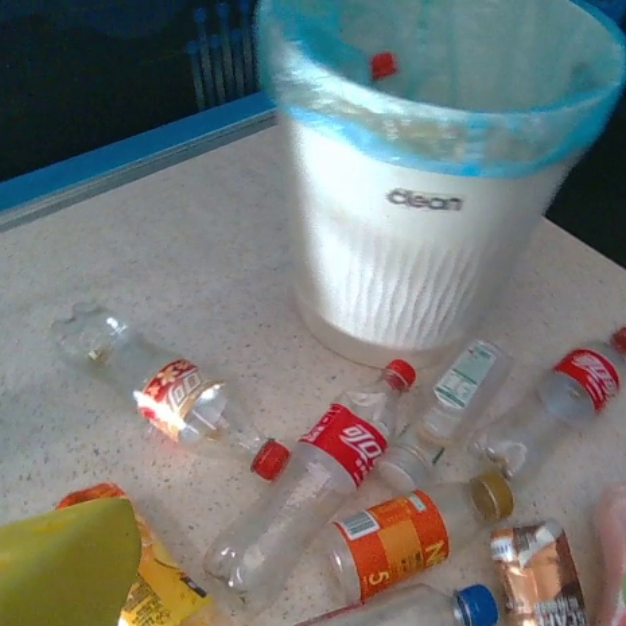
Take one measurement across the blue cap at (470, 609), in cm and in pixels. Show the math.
Real size ≈ 3.1 cm
Opposite edges: (455, 615), (496, 601)
Size in pixels = sqrt((496 - 455)^2 + (615 - 601)^2) = 43 px
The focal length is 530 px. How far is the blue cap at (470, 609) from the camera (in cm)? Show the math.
Depth = focal length * real size / size in pixels = 530 * 3.1 / 43 = 38.2 cm
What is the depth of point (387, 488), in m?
0.465
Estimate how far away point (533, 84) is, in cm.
47.4
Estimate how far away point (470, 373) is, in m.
0.484
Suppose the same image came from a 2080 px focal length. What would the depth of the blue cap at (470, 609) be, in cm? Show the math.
Depth = focal length * real size / size in pixels = 2080 * 3.1 / 43 = 150.0 cm
